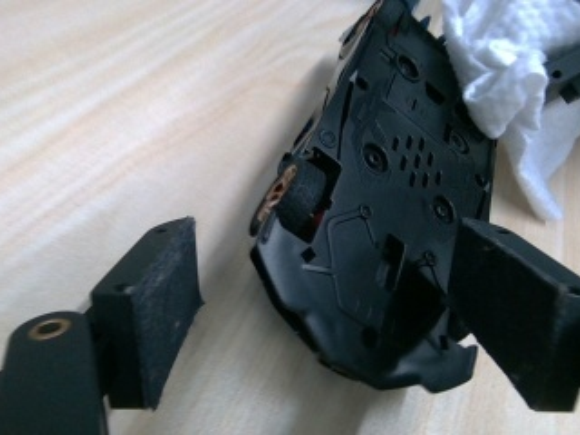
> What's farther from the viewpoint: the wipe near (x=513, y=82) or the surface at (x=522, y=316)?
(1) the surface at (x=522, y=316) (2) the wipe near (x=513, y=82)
(2) the wipe near (x=513, y=82)
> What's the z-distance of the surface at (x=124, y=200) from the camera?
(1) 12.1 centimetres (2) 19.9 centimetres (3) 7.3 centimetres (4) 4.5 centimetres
(1) 12.1 centimetres
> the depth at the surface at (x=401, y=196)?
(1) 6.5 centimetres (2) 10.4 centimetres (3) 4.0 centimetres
(2) 10.4 centimetres
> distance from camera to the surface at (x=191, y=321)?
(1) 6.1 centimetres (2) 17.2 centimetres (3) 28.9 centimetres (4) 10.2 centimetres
(4) 10.2 centimetres
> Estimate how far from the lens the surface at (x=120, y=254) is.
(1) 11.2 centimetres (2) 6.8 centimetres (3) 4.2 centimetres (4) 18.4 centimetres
(1) 11.2 centimetres
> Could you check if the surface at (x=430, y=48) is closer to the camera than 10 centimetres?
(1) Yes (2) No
(2) No
